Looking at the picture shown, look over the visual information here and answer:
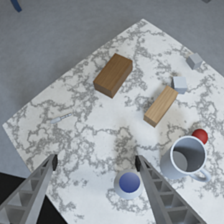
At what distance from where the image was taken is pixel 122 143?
17.39 inches

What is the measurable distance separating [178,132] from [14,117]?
1.372ft

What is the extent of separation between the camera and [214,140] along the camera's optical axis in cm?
42.7

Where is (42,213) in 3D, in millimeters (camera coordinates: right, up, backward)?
(-281, -415, -707)

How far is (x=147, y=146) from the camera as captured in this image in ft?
1.427

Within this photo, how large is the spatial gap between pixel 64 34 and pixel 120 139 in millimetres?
1445

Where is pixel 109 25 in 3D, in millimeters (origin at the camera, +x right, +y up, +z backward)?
(-12, 745, -1613)

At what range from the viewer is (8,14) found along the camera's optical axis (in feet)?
6.108

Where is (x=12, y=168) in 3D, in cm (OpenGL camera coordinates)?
(-66.2, -37.8, -117.5)

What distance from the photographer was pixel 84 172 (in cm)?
42.1

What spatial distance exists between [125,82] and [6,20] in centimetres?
201.5

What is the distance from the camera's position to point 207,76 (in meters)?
0.496

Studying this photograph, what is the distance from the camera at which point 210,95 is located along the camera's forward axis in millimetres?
473

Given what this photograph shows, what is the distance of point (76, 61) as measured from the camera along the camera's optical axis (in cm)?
147.6

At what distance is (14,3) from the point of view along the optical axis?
67.81 inches
